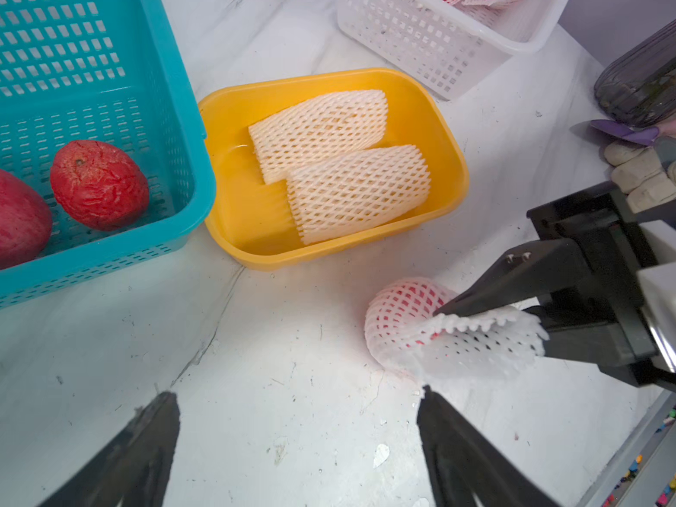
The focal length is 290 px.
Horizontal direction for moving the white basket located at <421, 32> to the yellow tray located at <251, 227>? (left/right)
left

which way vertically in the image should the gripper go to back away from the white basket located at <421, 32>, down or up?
down

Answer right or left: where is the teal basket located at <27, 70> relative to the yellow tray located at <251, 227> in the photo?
left

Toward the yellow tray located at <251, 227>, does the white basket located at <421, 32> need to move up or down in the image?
down

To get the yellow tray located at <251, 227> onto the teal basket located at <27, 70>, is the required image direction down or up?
up

